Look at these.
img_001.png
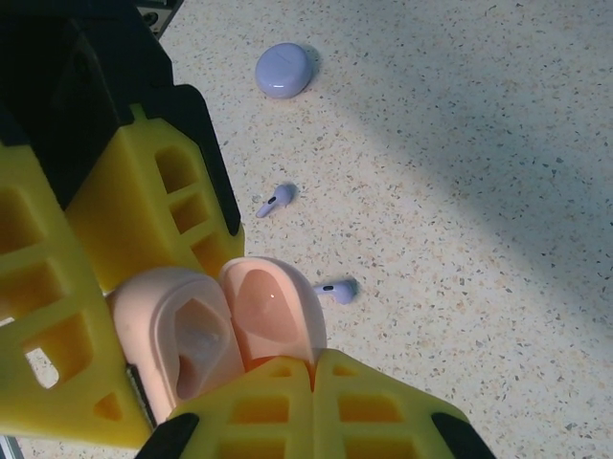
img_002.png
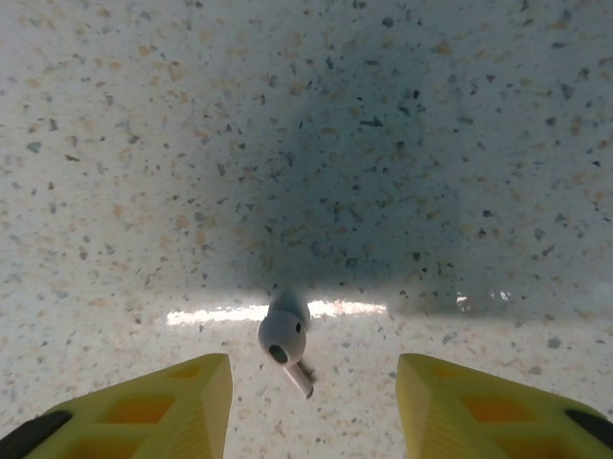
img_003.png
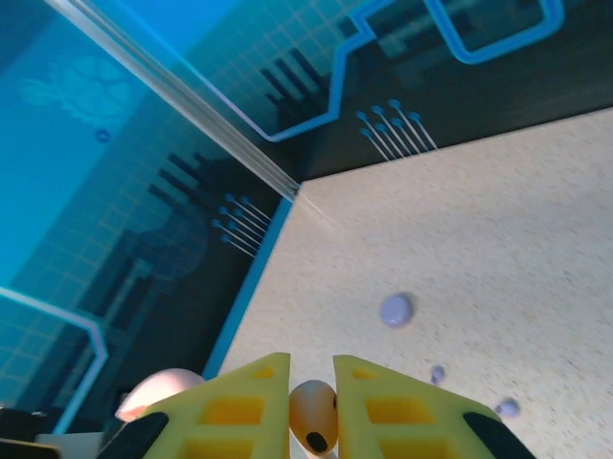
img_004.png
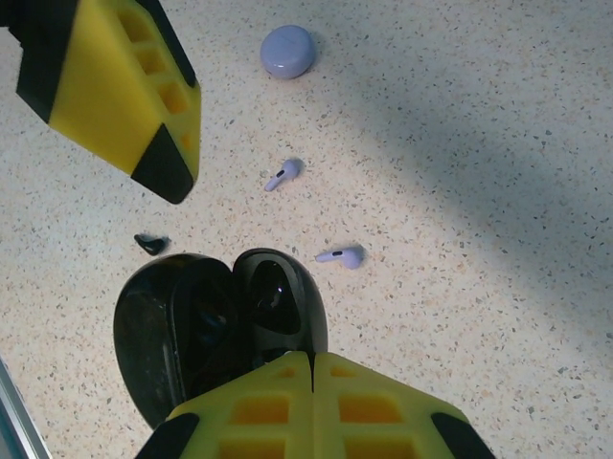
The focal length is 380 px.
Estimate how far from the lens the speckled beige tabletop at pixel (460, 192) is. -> About 0.277 metres.
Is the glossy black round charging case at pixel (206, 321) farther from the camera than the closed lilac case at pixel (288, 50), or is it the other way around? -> The closed lilac case.
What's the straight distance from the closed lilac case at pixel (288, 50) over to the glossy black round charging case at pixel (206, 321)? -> About 0.292 metres.
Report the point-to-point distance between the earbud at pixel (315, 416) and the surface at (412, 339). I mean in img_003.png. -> About 0.476 metres.
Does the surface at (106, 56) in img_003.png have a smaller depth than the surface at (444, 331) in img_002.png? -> No.
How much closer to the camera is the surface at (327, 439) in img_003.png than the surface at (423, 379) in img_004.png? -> 0.166 metres.
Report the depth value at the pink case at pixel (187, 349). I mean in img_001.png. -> About 0.077 metres.
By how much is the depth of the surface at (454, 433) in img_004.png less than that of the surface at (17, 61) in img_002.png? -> 0.044 metres.
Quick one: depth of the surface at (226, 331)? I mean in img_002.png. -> About 0.120 metres.
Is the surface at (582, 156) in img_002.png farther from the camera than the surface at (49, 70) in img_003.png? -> No.
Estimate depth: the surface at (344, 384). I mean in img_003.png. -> About 0.073 metres.
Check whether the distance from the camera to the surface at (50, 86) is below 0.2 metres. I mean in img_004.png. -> Yes.
